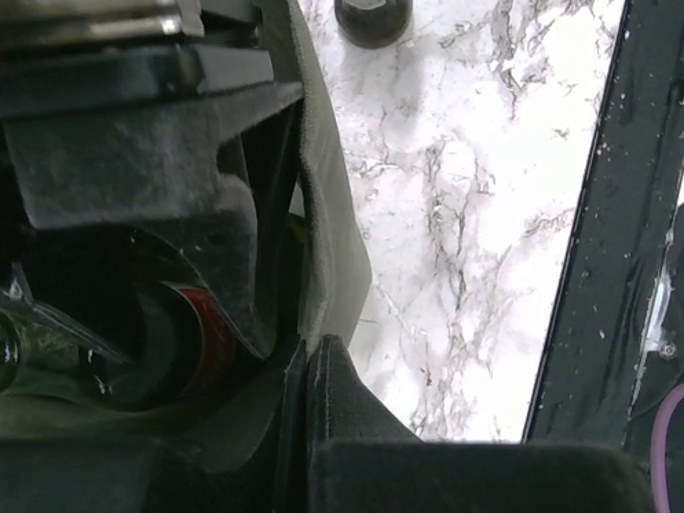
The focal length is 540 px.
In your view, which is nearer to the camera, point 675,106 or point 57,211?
point 57,211

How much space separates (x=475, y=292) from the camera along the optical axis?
15.85 inches

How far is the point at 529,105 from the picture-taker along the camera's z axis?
1.364 ft

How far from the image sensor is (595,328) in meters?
0.388

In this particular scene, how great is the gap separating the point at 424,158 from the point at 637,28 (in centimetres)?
18.7

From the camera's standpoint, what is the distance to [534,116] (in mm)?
414

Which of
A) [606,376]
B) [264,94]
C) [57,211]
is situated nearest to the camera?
[57,211]

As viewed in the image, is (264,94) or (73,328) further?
(73,328)

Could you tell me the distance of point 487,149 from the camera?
0.416m

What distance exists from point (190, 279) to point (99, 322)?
137 mm

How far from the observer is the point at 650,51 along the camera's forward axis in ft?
1.342

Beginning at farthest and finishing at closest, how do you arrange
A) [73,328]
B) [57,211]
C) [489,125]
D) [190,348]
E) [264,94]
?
[489,125] > [190,348] > [73,328] > [264,94] > [57,211]

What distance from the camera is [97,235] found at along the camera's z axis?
0.506 feet

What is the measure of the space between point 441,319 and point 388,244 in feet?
0.228

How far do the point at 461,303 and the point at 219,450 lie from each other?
34.8 cm

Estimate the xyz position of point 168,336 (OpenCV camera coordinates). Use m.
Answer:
(-0.074, 0.034, 0.229)

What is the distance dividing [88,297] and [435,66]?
355 millimetres

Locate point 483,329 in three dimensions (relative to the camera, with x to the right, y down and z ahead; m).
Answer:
(0.105, 0.054, 0.398)

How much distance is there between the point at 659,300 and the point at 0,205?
404mm

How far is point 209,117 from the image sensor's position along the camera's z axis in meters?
0.062

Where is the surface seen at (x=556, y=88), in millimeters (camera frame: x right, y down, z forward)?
(163, -127, 415)

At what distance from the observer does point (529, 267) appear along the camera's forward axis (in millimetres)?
400

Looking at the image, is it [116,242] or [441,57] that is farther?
[441,57]
